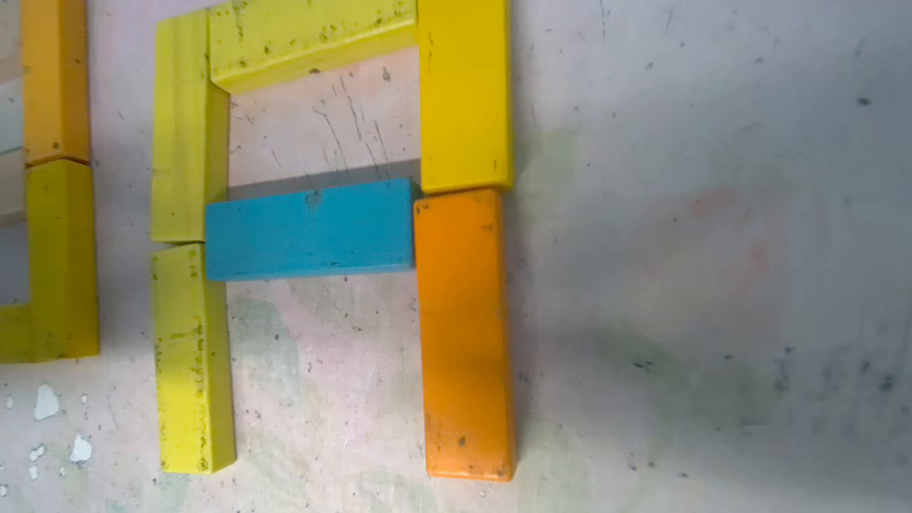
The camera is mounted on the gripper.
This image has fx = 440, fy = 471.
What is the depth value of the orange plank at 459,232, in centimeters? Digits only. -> 14.9
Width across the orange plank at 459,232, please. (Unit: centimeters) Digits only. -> 2.9
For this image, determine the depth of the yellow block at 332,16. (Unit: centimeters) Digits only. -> 16.8
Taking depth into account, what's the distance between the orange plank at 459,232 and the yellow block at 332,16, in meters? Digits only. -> 0.093
